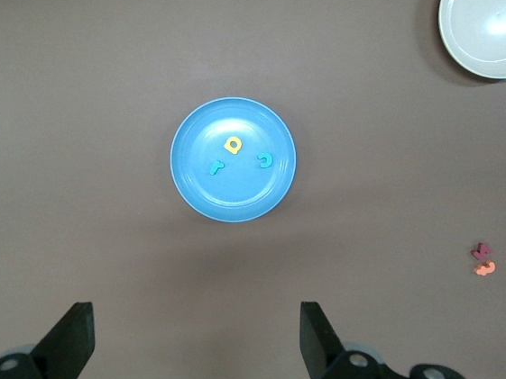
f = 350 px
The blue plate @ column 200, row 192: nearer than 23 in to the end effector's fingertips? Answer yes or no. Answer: yes
